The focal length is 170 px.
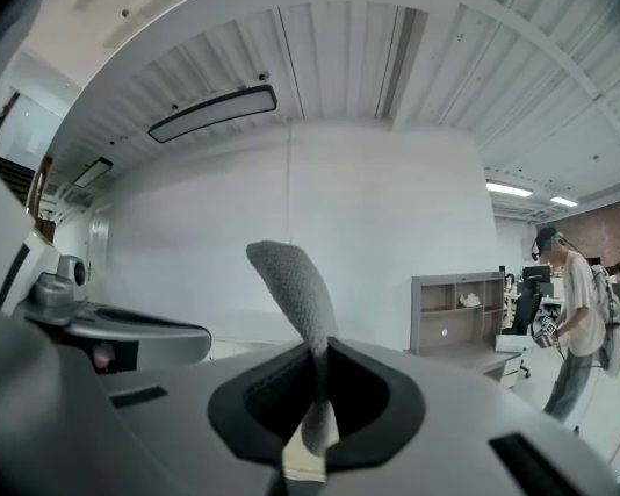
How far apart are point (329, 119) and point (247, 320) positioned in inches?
83.07

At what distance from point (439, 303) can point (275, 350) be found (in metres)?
1.61

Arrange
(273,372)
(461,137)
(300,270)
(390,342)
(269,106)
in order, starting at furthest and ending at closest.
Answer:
(461,137), (390,342), (269,106), (300,270), (273,372)

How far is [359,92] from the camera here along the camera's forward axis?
52.00 inches

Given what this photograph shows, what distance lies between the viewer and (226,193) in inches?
64.44

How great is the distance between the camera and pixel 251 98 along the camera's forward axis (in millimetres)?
999

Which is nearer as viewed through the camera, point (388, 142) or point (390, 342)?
point (390, 342)

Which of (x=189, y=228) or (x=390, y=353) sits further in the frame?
(x=189, y=228)

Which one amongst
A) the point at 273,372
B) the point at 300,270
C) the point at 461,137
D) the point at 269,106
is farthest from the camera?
the point at 461,137

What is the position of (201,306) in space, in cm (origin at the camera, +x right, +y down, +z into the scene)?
(-104.8, 54.9, 150.9)

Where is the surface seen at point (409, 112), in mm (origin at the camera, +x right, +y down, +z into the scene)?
(899, -1274, 1256)

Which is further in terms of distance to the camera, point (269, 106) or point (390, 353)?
point (269, 106)

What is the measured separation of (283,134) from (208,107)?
80.2 cm

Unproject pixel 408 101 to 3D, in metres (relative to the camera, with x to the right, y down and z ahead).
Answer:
(0.840, -1.300, 1.156)

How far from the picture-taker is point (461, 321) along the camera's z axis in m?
1.13

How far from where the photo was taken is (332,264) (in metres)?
1.39

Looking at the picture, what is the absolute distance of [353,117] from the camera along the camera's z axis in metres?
1.57

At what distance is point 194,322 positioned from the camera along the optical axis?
1499mm

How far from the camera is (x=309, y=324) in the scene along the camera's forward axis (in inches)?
3.73

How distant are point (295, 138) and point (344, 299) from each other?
5.210 ft

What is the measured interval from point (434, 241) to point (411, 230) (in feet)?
0.76

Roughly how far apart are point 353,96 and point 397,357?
2020 mm

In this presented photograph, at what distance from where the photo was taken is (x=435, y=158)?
1.39 m
